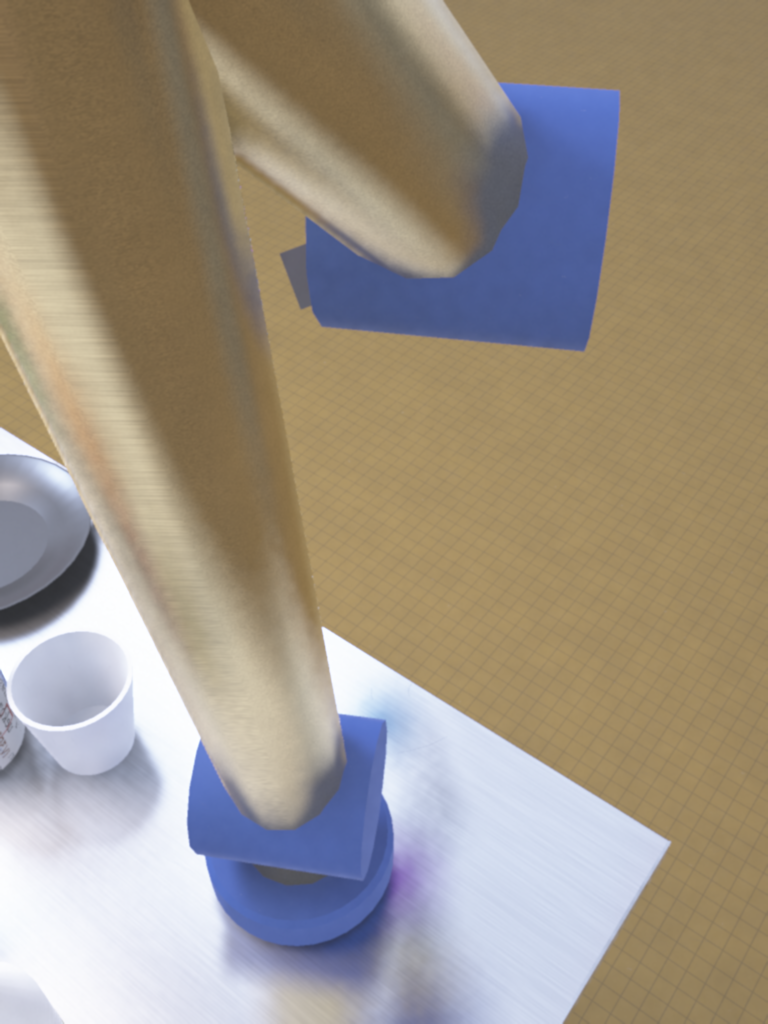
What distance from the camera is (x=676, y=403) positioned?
2337 mm

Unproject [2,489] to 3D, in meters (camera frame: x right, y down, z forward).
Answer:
(-0.356, -0.021, 0.977)

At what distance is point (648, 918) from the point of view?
60.57 inches

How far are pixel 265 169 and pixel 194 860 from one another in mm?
564

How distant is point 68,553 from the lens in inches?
35.68

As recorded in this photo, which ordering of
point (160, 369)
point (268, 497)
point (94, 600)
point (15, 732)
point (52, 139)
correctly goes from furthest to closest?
point (94, 600) > point (15, 732) > point (268, 497) > point (160, 369) > point (52, 139)

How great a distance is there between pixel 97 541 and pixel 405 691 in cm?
31.9

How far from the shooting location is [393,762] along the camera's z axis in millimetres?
785

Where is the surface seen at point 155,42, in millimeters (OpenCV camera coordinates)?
(-47, -96, 214)

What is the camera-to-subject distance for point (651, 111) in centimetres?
331.4

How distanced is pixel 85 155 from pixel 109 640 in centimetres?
58.7

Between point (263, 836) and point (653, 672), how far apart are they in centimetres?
133.7

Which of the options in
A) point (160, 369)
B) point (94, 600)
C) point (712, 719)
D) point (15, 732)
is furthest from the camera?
point (712, 719)

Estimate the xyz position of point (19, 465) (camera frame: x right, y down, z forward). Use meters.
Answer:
(-0.342, -0.044, 0.982)

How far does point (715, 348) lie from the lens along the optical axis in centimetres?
247.4

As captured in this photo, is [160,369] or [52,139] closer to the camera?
[52,139]

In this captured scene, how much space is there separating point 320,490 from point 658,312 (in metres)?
1.01

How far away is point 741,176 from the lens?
9.938 feet

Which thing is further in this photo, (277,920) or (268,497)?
(277,920)

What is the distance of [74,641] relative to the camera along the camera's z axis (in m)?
0.78

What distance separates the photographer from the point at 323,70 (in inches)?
10.06

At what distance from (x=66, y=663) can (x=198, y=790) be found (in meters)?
0.21

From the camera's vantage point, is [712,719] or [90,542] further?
[712,719]
